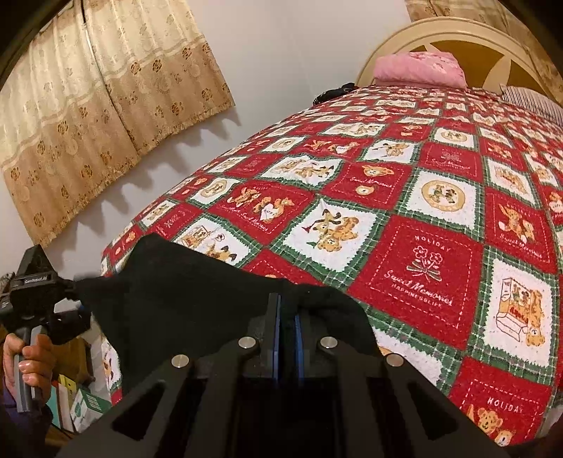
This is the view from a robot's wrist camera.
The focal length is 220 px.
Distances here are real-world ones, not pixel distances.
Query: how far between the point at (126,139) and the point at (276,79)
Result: That's roughly 1204 millimetres.
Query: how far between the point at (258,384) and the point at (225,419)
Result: That's roughly 22 millimetres.
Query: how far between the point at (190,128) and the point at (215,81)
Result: That's roughly 337 millimetres.
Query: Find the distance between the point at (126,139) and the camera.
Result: The point at (126,139) sits about 804 millimetres away.
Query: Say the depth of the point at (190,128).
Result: Approximately 1097 millimetres.
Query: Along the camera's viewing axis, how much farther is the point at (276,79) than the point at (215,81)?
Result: 361 millimetres farther.
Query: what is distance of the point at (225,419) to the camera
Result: Looks like 41 millimetres.
